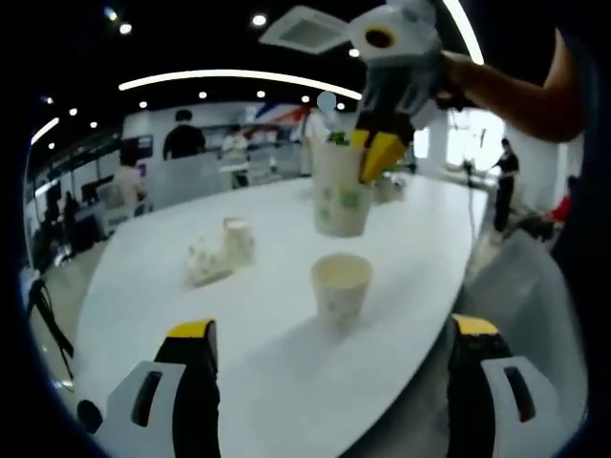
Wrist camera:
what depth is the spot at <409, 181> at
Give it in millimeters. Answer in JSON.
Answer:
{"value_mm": 1460}
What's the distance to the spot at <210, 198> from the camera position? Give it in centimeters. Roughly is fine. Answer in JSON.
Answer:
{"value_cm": 96}
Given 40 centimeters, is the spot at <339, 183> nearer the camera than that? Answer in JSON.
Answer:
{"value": true}
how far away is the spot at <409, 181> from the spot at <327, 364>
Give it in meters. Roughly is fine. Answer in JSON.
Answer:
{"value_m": 1.52}
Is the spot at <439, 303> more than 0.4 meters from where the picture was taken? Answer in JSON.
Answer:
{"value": false}
